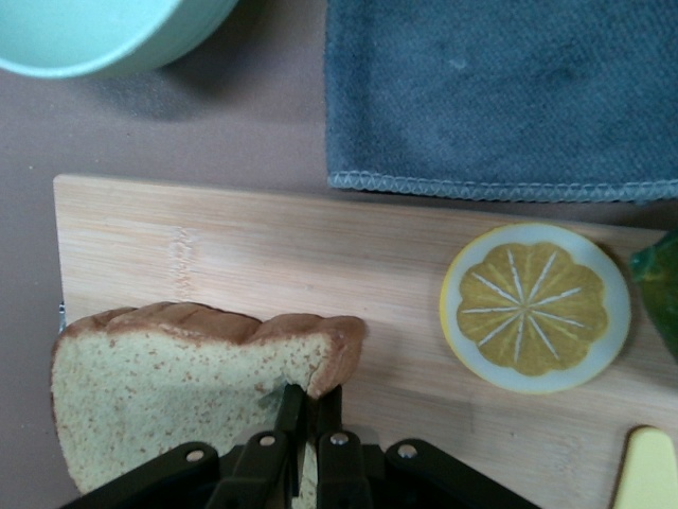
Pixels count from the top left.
Seen from the camera, the spot at pixel column 249, row 260 lies at a depth of 6.5 in.
The camera sees the slice at pixel column 159, row 371 at a depth of 6.5 in.
The distance separating the spot at pixel column 553, row 63 and the slice at pixel column 159, row 371 is roughly 7.1 in.
The depth of the spot at pixel column 553, row 63 is 5.0 in.
Looking through the camera, the spot at pixel column 119, row 343 is about 6.6 in away.
Relative to the camera, the spot at pixel column 372, row 161 sits at a depth of 5.7 in.
The range from the camera to the spot at pixel column 321, row 195 is 6.3 in.
